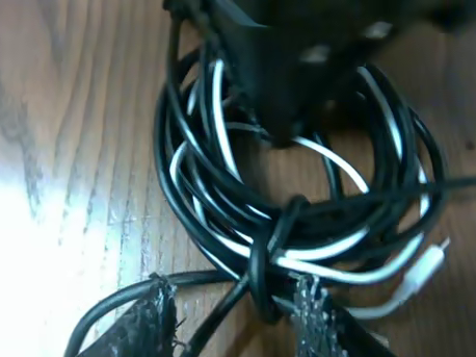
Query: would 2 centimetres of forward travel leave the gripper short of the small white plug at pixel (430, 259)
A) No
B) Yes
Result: B
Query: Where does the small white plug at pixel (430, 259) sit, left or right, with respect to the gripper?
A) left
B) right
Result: B
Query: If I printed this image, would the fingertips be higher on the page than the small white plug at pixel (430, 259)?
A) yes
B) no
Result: B
